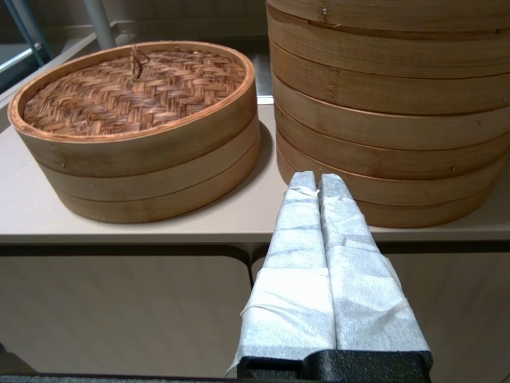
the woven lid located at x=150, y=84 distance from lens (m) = 0.40
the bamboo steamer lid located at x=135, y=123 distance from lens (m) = 0.34
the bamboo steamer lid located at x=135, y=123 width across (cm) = 23
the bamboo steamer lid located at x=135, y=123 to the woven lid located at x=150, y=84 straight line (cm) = 8
